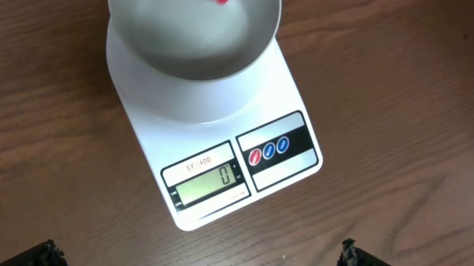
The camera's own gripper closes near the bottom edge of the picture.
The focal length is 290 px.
how far r the fingers from the display near (x=202, y=184) Approx. 16.3 cm
